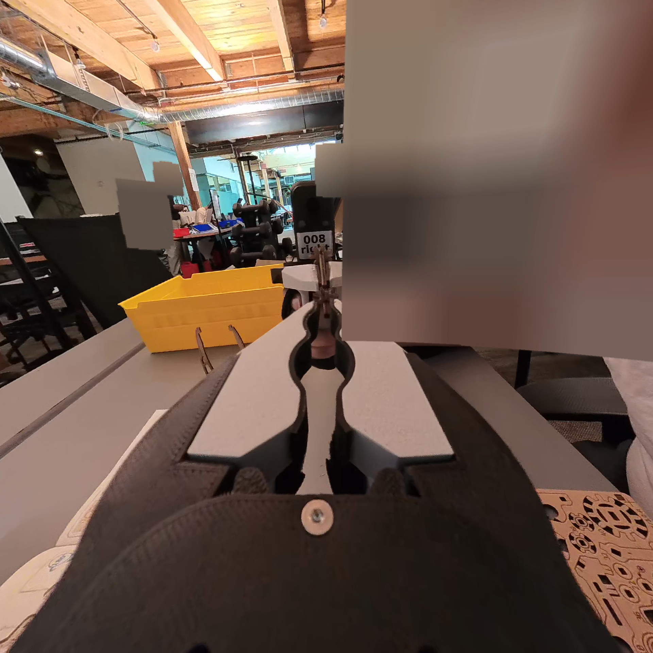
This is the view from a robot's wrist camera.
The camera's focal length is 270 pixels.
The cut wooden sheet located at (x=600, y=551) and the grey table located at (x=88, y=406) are 21.1 inches apart.
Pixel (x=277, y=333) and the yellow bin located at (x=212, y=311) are 15.7 inches apart.
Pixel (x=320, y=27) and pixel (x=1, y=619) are 238.6 inches apart.
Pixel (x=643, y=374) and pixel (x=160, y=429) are 13.4 inches apart.
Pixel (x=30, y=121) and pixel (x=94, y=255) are 279.1 inches apart.
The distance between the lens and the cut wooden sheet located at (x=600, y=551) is 6.6 inches.
